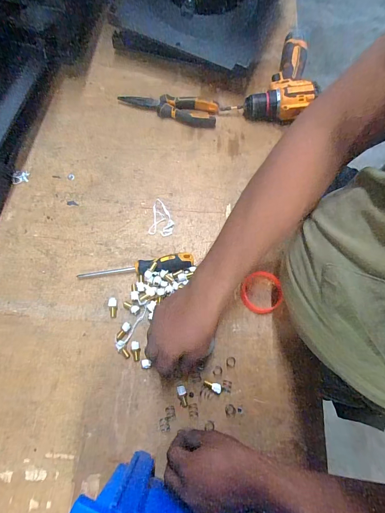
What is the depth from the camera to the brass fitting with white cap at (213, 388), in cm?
43.2
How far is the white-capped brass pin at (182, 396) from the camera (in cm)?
42.8
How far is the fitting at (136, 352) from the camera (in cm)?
44.4
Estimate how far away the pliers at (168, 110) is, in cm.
58.7
